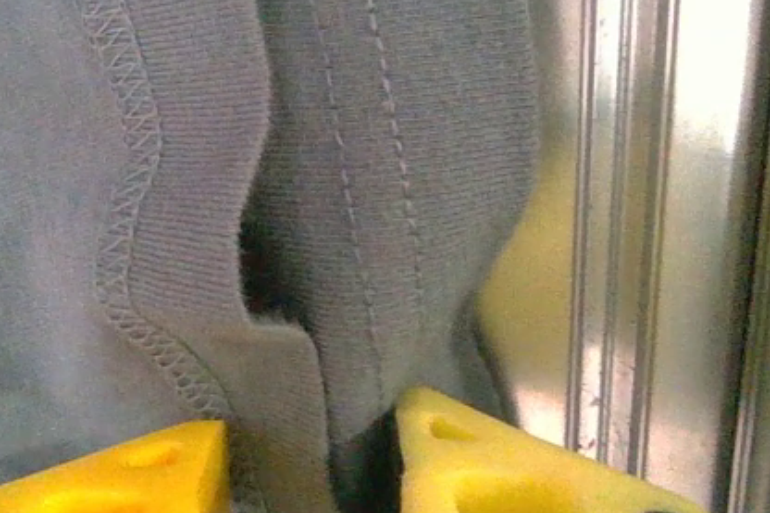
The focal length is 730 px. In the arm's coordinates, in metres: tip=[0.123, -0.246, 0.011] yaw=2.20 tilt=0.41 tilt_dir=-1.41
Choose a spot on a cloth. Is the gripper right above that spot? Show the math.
Cloth: at (34, 23)
Going straight down, the gripper lands at: (296, 434)
Error right in the image: about -0.035 m
Error up in the image: about 0.052 m
Image right, in the arm's axes = (cos(yaw), sin(yaw)) = (cos(2.20), sin(2.20)) = (-0.589, 0.808)
Image up, in the arm's axes = (-sin(yaw), cos(yaw)) = (-0.808, -0.589)
Move = error right * image right + error up * image up = -0.035 * (-0.589, 0.808) + 0.052 * (-0.808, -0.589) = (-0.021, -0.059) m
Goal = tip + move = (0.123, -0.246) + (-0.021, -0.059) = (0.102, -0.305) m
Length of the move = sqrt((-0.021)^2 + (-0.059)^2) = 0.063 m
Lined up (within 0.02 m)? 0.063 >= 0.02, so no
